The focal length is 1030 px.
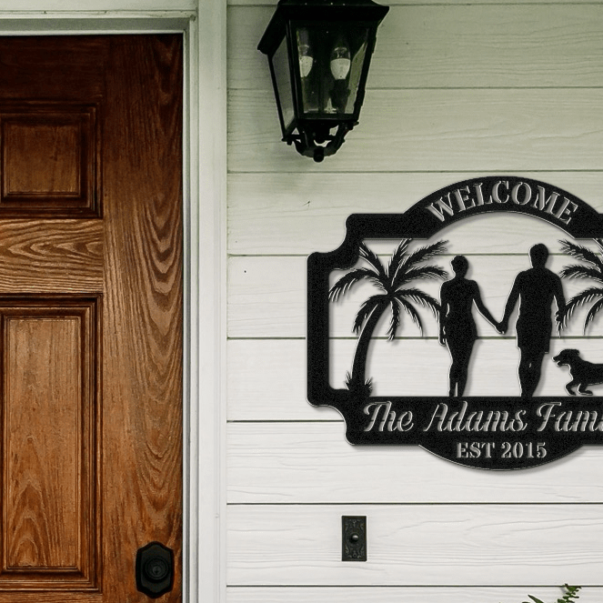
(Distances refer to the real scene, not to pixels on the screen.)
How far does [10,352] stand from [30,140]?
16.8 inches

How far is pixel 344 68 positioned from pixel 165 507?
91 centimetres

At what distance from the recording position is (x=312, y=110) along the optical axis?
1.86m

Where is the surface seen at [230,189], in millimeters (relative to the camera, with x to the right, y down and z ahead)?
(-138, -216, 2017)

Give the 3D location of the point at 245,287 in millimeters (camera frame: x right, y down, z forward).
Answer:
(-110, -26, 2010)

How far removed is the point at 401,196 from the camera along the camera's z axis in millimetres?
2047

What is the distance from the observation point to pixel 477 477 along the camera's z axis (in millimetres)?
2023

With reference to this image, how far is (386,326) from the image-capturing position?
203 cm

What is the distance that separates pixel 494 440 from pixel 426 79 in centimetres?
72

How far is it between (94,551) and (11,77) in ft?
3.15

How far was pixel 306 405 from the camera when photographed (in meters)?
2.01

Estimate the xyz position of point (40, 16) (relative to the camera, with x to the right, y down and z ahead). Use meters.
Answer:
(-0.51, -0.55, 2.02)

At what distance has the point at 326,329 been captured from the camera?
2013mm

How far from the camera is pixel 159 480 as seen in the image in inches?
80.3

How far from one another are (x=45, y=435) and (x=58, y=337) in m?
0.20

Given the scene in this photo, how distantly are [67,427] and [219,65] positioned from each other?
0.77 metres

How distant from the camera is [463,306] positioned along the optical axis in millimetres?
2041

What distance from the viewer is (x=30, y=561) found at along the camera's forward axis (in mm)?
2008
